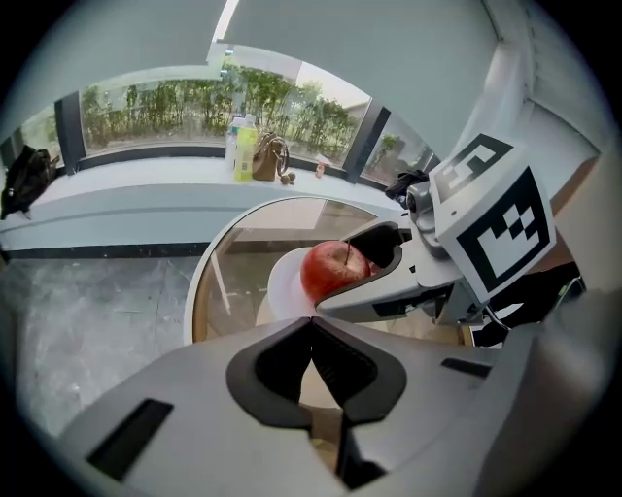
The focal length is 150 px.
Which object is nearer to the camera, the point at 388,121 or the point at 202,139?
the point at 202,139

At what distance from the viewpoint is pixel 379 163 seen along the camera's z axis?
108.9 cm

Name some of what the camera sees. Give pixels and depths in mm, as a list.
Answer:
- red apple (330, 272): 137 mm
- small white plate (282, 287): 191 mm
- bag (264, 166): 526 mm

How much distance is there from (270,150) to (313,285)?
21.85 inches

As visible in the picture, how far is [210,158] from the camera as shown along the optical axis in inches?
22.81

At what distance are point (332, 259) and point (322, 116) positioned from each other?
98.7cm

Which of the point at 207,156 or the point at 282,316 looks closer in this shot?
the point at 282,316

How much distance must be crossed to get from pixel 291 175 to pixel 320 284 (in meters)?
0.633

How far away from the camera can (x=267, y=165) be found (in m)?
0.526

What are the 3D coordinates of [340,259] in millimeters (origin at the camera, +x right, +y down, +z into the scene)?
(28, 11, 146)

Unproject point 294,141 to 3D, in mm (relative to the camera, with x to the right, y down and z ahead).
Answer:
(-107, -663, 786)

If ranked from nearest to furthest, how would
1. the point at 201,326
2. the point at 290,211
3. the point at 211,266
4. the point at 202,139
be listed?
1. the point at 201,326
2. the point at 211,266
3. the point at 290,211
4. the point at 202,139

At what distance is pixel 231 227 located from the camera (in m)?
0.239

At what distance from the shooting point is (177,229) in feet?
1.697

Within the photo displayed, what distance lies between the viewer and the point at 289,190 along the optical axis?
58.8 centimetres

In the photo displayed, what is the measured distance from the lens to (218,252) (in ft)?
0.645

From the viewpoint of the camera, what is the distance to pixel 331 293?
12.7 cm

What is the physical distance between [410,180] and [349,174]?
0.678 metres
